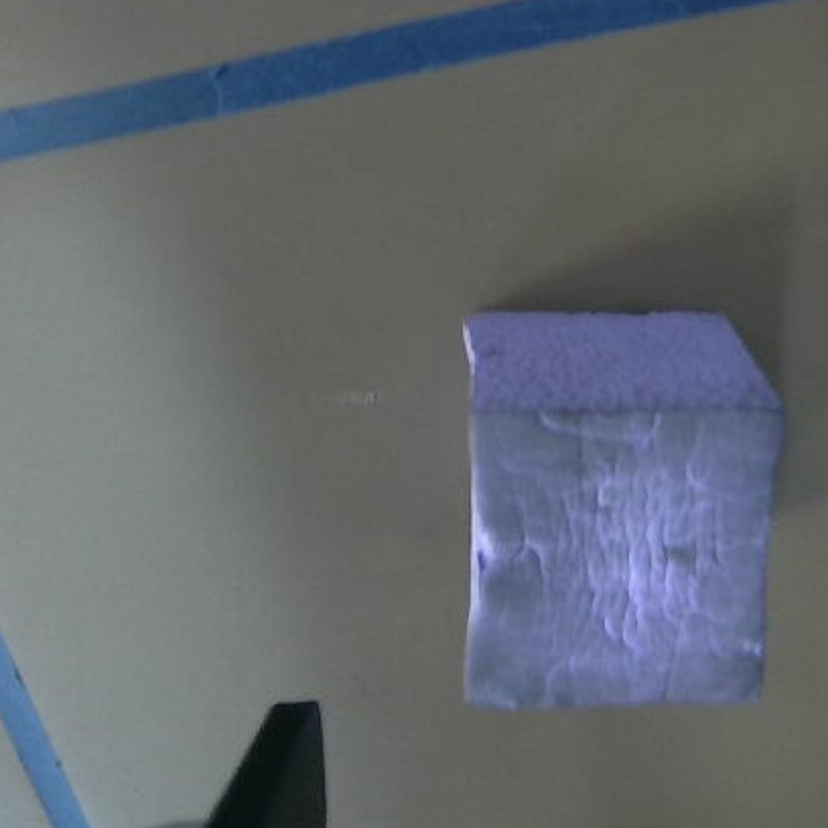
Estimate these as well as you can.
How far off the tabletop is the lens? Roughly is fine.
0.21 metres
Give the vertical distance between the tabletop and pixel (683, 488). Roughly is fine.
0.06 metres
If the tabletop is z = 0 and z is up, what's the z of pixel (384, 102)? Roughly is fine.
0.00 metres
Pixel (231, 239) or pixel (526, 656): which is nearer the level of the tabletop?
pixel (231, 239)
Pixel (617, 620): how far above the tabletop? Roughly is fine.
0.06 metres
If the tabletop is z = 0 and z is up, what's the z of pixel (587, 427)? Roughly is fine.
0.06 metres
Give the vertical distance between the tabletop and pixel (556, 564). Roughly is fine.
0.06 metres
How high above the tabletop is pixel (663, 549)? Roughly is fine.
0.06 metres
